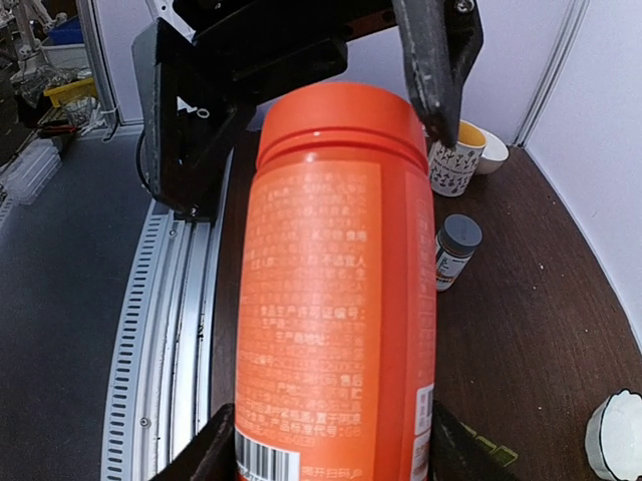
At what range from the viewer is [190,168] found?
0.110 metres

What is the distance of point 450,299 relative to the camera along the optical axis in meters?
0.455

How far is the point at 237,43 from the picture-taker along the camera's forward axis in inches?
5.03

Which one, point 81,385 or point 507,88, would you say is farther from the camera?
point 507,88

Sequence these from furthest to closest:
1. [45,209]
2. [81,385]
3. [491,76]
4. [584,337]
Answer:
[491,76]
[45,209]
[584,337]
[81,385]

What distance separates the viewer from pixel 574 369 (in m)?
0.390

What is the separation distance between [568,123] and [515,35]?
0.238 metres

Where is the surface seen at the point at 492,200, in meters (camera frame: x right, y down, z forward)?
(0.320, -0.072, 0.603)

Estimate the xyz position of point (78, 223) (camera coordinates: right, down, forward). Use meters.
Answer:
(-0.414, -0.024, 0.466)

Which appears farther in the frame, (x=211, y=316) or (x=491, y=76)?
(x=491, y=76)

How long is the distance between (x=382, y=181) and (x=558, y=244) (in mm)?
648

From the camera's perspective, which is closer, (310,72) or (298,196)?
(298,196)

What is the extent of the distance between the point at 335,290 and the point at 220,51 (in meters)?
0.123

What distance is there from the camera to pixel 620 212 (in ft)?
1.643

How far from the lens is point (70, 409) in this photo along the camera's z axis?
29.2cm

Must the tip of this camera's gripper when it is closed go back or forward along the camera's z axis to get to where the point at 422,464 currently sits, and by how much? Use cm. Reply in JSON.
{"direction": "back", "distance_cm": 2.5}

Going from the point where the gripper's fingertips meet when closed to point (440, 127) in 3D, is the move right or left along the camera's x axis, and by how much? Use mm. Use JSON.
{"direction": "right", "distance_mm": 23}

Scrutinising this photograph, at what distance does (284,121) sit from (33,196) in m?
0.684

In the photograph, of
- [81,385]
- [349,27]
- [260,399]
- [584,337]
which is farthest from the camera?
[584,337]

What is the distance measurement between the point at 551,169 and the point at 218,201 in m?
0.757

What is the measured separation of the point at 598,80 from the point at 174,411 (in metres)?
0.943

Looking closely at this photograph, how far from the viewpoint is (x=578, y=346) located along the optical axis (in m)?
0.414

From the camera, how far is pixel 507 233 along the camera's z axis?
552 millimetres

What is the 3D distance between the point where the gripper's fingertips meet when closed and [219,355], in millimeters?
320

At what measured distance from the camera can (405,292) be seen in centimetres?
7.0

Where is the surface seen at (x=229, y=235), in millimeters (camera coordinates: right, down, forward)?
(-142, -3, 488)

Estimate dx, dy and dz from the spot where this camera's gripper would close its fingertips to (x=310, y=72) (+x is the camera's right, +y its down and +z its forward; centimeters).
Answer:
(-0.9, -12.8, 4.8)
